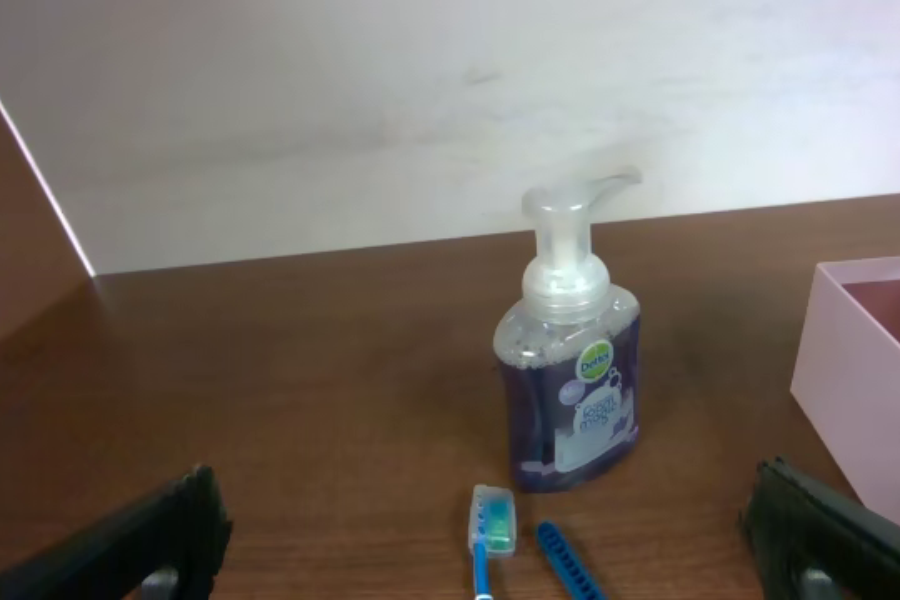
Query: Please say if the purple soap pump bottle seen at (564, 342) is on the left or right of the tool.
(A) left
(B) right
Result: B
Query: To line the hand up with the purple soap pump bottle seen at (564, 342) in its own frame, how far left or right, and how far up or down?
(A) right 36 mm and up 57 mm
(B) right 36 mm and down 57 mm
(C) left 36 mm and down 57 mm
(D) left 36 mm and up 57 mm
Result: B
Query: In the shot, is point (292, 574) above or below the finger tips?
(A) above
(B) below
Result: B
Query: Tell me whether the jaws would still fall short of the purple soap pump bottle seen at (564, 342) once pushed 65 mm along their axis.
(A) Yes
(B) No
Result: A
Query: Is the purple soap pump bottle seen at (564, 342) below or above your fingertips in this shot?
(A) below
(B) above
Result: B
